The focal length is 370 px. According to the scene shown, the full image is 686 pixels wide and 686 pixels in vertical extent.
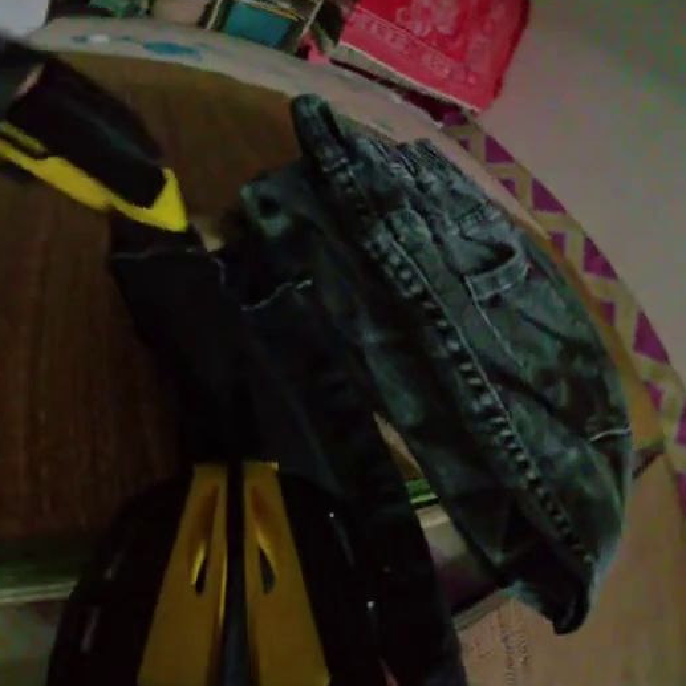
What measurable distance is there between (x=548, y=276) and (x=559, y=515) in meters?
0.377

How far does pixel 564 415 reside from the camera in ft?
1.163

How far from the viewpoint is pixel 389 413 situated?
0.367m

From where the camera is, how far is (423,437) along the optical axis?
1.158 feet

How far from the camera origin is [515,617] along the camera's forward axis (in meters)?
0.374

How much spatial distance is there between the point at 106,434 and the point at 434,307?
0.293 meters

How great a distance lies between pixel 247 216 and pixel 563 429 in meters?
0.382

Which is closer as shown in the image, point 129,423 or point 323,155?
point 129,423

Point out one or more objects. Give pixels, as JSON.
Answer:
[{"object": "red patterned cloth", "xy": [430, 5]}, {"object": "black pants", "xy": [465, 348]}]

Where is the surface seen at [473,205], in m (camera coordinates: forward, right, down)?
(0.537, 0.189, -0.202)

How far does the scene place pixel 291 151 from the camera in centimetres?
84.2

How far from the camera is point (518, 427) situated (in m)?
0.320

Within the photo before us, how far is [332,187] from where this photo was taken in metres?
0.372

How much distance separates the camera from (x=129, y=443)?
254 millimetres

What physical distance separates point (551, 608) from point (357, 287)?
0.351m

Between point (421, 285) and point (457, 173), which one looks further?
point (457, 173)

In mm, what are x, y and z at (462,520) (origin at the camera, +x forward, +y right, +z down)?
(335, 124, 161)
